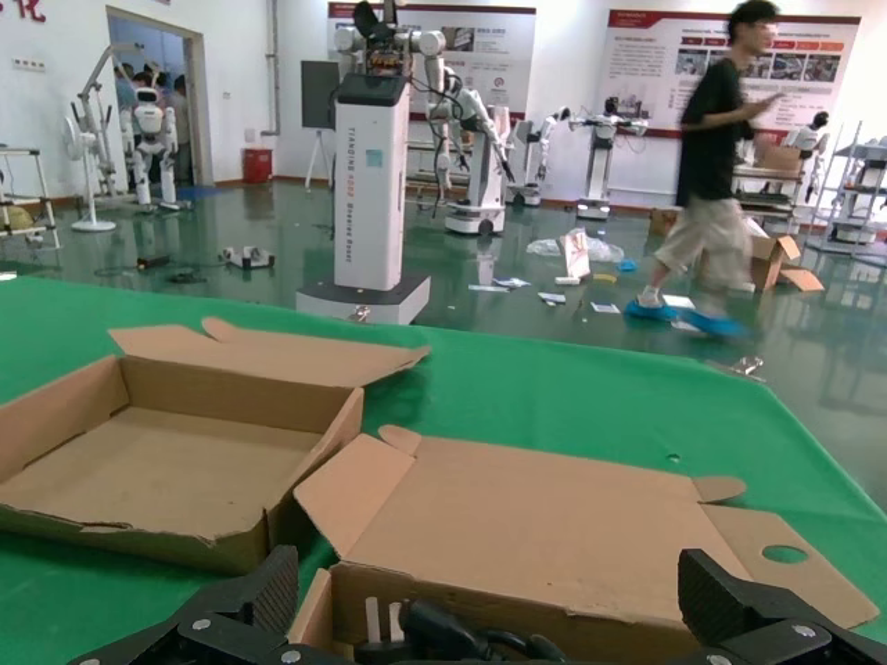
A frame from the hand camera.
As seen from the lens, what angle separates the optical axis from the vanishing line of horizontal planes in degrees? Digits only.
20
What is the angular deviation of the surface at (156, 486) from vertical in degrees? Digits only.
88
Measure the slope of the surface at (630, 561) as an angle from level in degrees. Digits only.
13
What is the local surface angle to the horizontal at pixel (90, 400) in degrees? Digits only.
80
